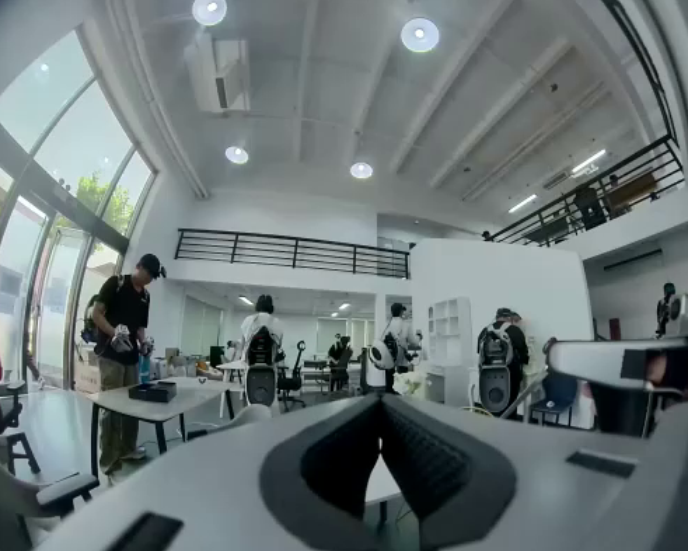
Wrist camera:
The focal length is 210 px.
Q: Distance between point (185, 223) and point (359, 327) please
Answer in meters. No need to be exact. Reply in plain English.
A: 7.3m or so.
Q: Identify whichever of point (555, 419) and point (398, 268) lies farther from the camera. Reply in plain English.
A: Point (398, 268) sits farther back.
Q: How far apart, point to point, are point (555, 419) and point (467, 317) (meters)? No need to be exact. Reply in plain English.
A: About 2.0m.
Q: How far back from the lens is point (444, 229) (meters)? No need to be exact. Reply in plain English.
A: Around 6.6m.
Q: Depth of point (359, 327) from the viewer (meters)? No need to be exact. Reply in plain English.
A: Looks like 9.1m.
Q: how far between point (398, 268) and point (444, 229)
Answer in meters. No need to be exact. Reply in plain English.
A: Around 2.6m, point to point.
